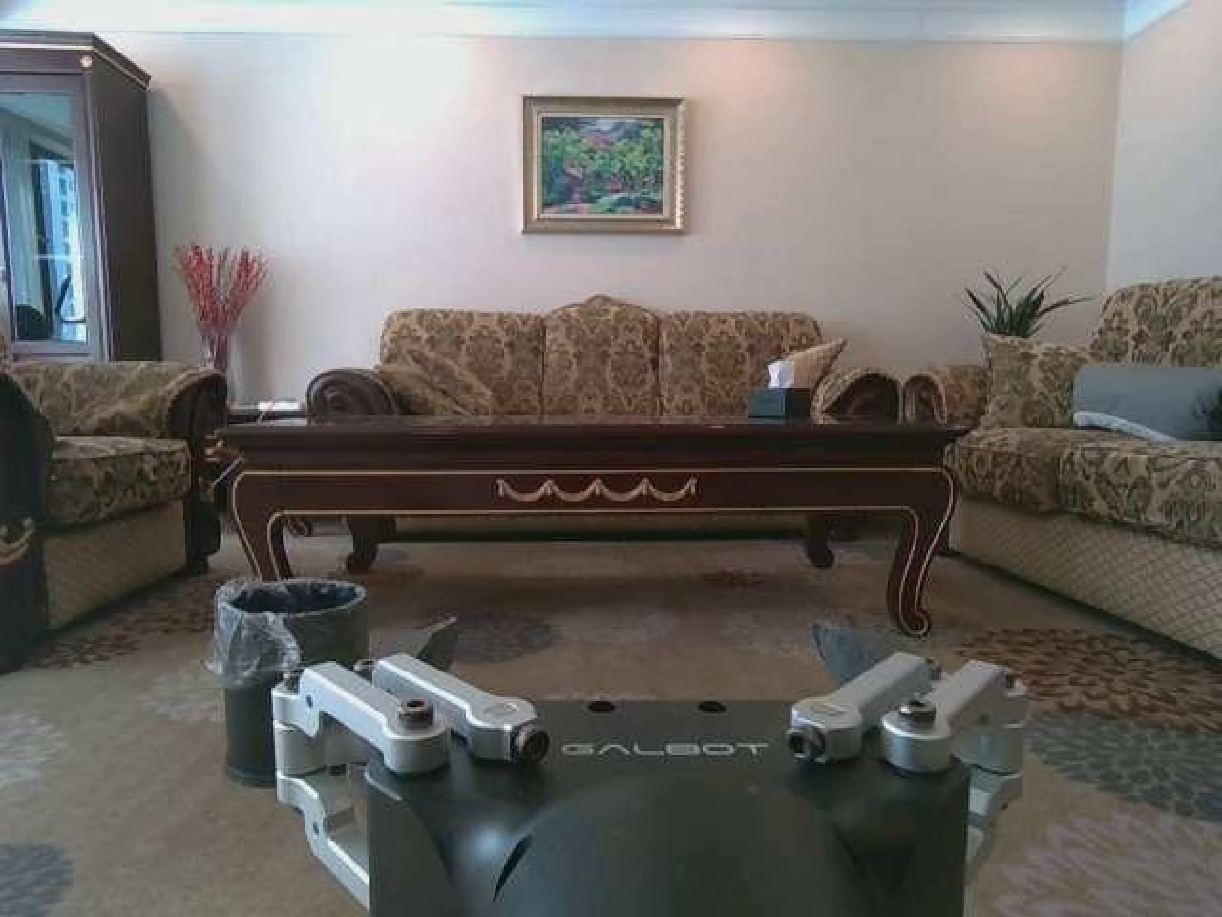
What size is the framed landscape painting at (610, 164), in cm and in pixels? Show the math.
True size ≈ 75.9 cm
Edge pixels: (526, 164), (682, 164)
Size in the image = 682 - 526 = 156 px
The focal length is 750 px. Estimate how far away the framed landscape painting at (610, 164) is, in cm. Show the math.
Distance from the camera = focal length · true size / size in the image = 750 · 75.9 / 156 = 364.9 cm
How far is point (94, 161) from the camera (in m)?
3.159
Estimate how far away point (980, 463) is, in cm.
223.7
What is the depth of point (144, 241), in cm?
347.3
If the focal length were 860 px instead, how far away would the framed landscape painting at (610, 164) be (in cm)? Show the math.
Distance from the camera = focal length · true size / size in the image = 860 · 75.9 / 156 = 418.4 cm
